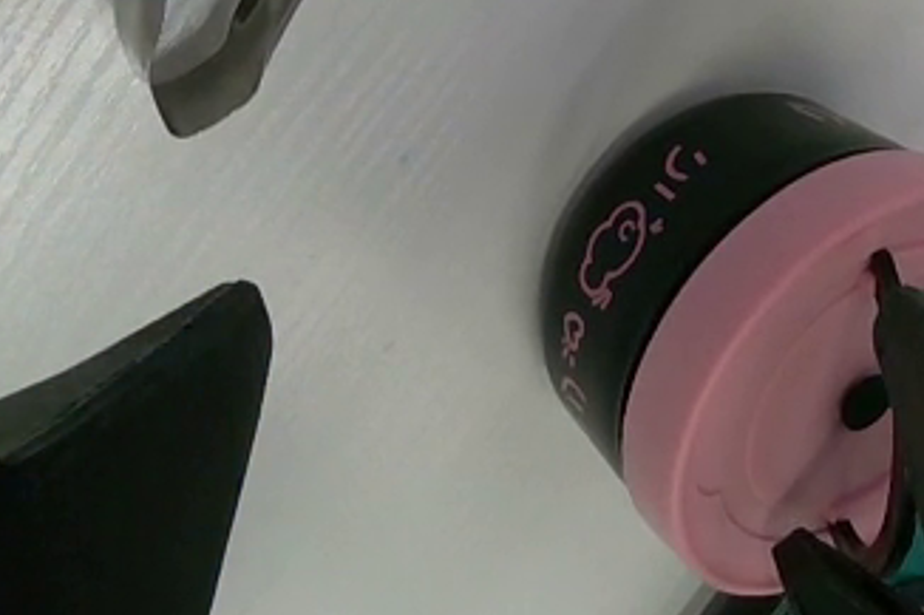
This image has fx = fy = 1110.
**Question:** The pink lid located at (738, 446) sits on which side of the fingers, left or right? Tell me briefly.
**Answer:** For the pink lid located at (738, 446), it's right.

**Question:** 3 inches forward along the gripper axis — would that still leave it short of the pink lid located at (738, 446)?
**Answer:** no

